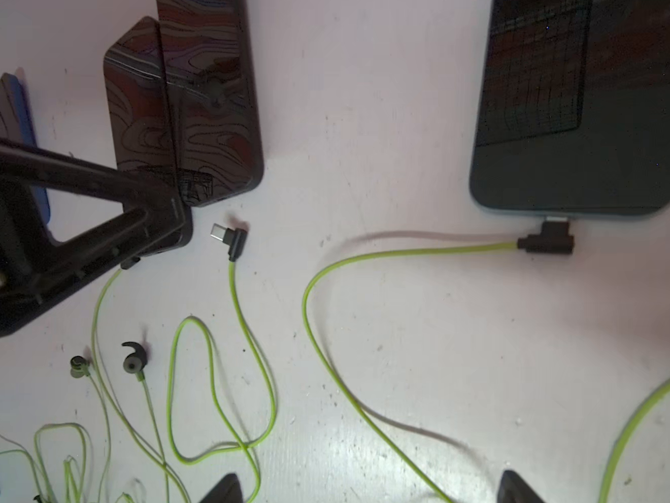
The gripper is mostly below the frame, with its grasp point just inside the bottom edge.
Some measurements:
Input: Based on the wrist camera, what up or down move of the end effector aligns it with the phone? Answer in a sentence.
Output: To bring the jaws onto the phone vertically in the wrist view, the gripper should travel 0.093 m up.
Input: The plug: how far in front of the fingers, along the direction the hand points? Answer in a sentence.
Output: Along where the gripper points, the separation between its tips and the plug is 0.071 m.
Input: Operator question: how far should I jog the arm left/right and up/down to center on the plug? Answer in a sentence.
Output: To point right at the plug, I need to shift 0.071 m right and 0.045 m up.
Input: I'm aiming for the phone: left or right from here? Answer in a sentence.
Output: The lateral correction needed for the phone is to the right.
